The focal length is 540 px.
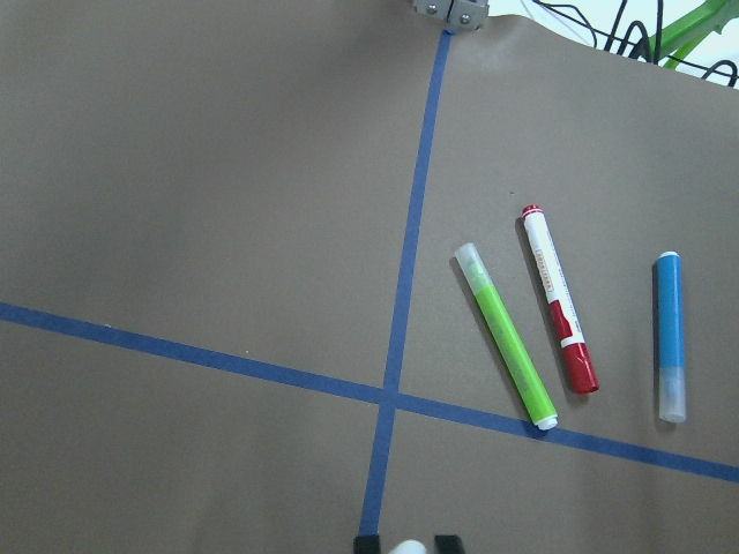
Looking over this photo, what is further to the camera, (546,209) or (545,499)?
(546,209)

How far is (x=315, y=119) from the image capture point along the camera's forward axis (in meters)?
0.420

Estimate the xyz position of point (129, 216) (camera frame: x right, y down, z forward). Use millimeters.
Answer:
(-157, -41, 352)

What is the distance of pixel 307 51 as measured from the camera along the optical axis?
1.494 feet

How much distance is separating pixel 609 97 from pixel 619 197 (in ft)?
0.389

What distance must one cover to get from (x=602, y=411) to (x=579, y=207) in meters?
0.164

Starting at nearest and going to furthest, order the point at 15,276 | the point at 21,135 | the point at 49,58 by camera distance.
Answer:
the point at 15,276, the point at 21,135, the point at 49,58

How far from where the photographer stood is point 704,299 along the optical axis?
0.402 meters

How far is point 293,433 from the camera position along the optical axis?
0.305 meters

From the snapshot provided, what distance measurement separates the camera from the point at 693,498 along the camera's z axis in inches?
12.89

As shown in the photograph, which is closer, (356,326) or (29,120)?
(356,326)

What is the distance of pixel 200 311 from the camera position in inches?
12.98

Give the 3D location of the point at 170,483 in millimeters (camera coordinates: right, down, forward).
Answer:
(-105, 108, 282)

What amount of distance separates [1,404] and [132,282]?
94mm

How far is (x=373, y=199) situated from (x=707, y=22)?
53.0 centimetres

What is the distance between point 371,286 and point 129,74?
251 mm

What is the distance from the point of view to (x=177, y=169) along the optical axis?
0.376 metres

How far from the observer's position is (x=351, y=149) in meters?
0.412

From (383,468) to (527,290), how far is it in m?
0.162

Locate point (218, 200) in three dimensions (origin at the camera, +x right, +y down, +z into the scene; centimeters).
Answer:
(-10.4, -5.5, 37.0)

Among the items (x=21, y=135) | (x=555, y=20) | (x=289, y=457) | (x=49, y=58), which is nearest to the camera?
(x=289, y=457)

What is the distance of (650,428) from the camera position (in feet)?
1.131
